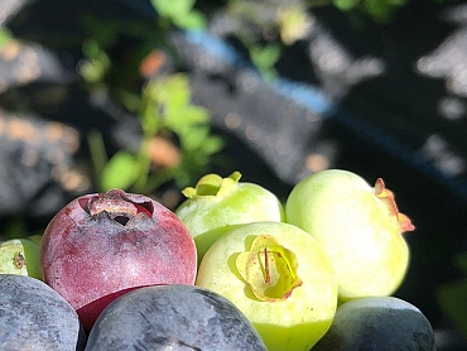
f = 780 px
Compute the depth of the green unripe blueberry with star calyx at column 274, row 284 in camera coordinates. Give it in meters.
The depth of the green unripe blueberry with star calyx at column 274, row 284 is 0.069 meters.
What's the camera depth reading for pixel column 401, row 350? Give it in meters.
From the viewpoint of this photo, pixel column 401, row 350 is 0.070 meters away.
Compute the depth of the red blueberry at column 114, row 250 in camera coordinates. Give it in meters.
From the viewpoint of this photo, the red blueberry at column 114, row 250 is 0.066 meters away.
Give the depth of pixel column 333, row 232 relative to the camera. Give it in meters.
From the lens, pixel column 333, row 232 is about 0.075 meters away.
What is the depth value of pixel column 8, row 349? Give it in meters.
The camera sees pixel column 8, row 349 at a depth of 0.060 meters.
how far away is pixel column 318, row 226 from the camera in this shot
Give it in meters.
Seen from the camera, pixel column 318, row 226 lies at a depth of 0.075 meters.
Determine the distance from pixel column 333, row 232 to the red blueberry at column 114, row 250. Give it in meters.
The straight-line distance between pixel column 333, row 232 and the red blueberry at column 114, row 250 is 0.022 meters.
